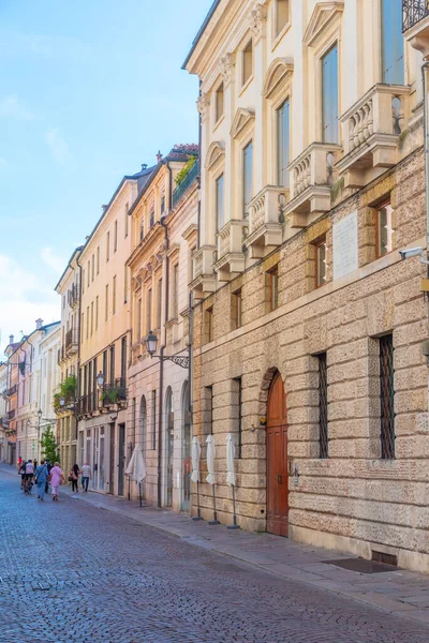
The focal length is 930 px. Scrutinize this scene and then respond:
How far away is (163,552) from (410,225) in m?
7.55

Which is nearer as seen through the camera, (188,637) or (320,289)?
(188,637)

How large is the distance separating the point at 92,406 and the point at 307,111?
32791 millimetres

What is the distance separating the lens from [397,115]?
47.6 ft

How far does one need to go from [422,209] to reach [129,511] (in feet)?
63.4

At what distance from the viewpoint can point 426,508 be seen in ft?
43.4

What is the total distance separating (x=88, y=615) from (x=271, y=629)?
6.72 feet

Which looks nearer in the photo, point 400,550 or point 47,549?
point 400,550

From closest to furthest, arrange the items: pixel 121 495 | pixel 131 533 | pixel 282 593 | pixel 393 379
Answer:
pixel 282 593 < pixel 393 379 < pixel 131 533 < pixel 121 495

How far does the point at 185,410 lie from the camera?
97.6 ft

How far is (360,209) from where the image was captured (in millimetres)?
15914

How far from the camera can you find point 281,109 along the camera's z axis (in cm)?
2097

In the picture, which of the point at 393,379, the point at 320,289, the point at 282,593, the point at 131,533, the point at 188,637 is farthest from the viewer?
the point at 131,533

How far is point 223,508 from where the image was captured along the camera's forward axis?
23734 millimetres

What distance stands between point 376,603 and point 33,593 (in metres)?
4.20

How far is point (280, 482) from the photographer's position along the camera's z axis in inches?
802

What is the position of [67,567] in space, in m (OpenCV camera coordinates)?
(-2.27, 3.80, 14.41)

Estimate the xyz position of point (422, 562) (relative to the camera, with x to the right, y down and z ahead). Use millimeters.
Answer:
(2942, 3413, 13250)

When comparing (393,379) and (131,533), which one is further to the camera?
(131,533)

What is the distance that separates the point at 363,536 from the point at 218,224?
41.5ft

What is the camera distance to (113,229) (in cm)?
4847

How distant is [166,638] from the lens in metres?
8.62

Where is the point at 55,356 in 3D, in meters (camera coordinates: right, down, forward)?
(-12.88, 2.82, 75.62)
